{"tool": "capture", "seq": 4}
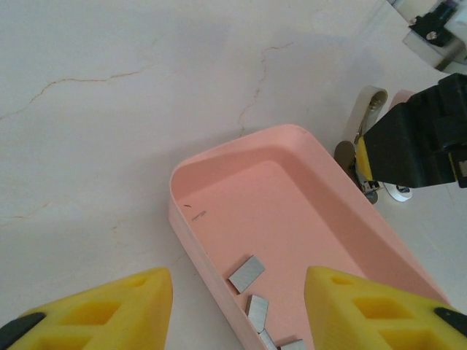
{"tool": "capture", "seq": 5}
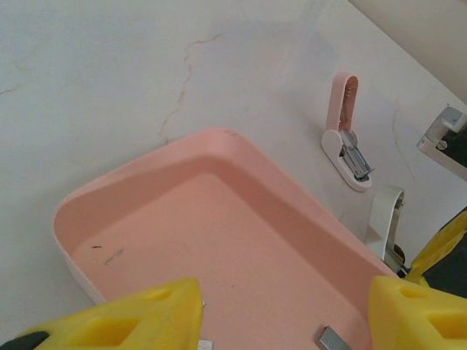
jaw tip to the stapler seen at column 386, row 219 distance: 155 mm
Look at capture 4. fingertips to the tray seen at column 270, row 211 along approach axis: 125 mm
